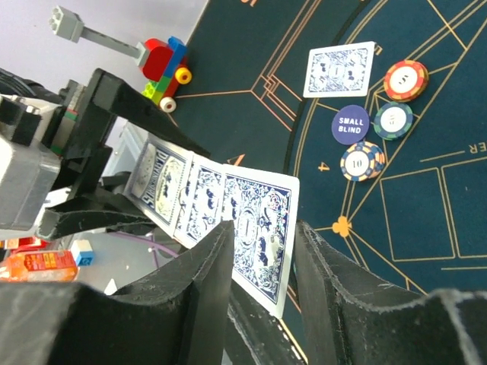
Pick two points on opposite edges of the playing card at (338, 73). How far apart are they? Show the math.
Actual size: about 6.5 cm
Edge pixels: (338, 46), (339, 97)
Size in pixels = sqrt((339 - 338)^2 + (97 - 46)^2) = 51 px
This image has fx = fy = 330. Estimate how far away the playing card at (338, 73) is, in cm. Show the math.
Distance = focal length * actual size / size in pixels = 330 * 6.5 / 51 = 42.1 cm
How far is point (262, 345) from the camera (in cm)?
45.7
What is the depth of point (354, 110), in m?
0.387
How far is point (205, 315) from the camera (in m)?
0.073
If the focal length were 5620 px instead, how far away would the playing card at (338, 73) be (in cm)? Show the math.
Distance = focal length * actual size / size in pixels = 5620 * 6.5 / 51 = 716.3 cm
